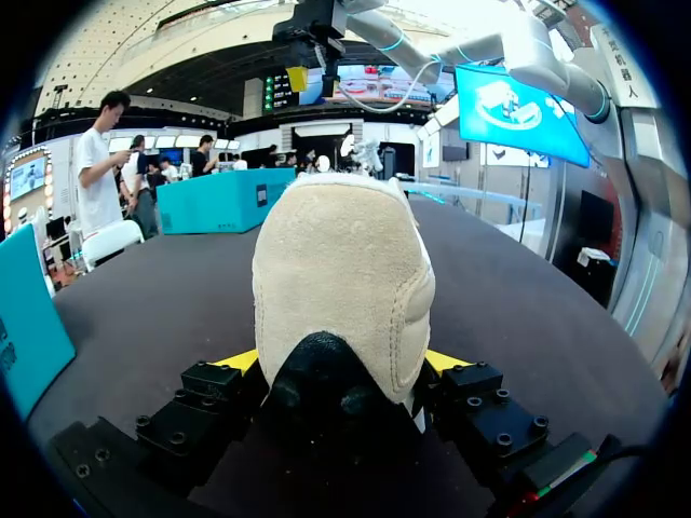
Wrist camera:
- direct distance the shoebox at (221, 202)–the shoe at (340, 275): 0.477 m
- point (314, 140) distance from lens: 5.944 m
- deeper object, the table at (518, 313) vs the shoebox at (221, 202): the shoebox
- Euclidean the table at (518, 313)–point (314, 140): 6.897 m
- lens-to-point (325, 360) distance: 0.062 m
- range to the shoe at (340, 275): 0.068 m
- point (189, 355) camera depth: 0.141 m
